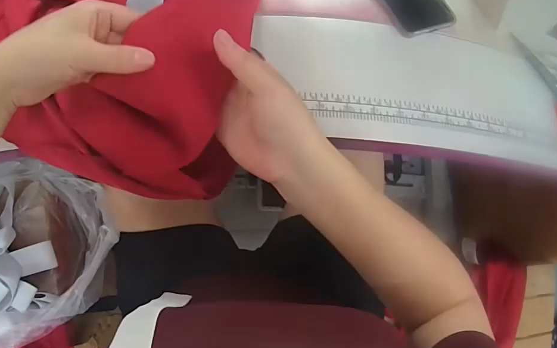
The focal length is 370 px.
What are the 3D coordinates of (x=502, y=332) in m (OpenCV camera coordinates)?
(0.428, 0.258, 0.539)

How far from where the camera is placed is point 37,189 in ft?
1.46

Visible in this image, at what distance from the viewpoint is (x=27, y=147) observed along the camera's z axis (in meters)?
0.31

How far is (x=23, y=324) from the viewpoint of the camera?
1.147 ft

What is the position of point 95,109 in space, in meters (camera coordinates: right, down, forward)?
(-0.147, -0.059, 0.274)

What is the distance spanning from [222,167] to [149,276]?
0.30m

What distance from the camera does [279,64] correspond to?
1.103 feet

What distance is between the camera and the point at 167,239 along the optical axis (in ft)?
1.77

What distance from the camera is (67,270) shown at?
0.47 metres

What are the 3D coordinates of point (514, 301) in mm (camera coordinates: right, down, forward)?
(452, 203, 549)

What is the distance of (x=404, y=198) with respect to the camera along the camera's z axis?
1.09 metres

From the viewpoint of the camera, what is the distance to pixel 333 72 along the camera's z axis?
335 millimetres

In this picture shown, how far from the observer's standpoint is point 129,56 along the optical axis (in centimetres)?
22.2
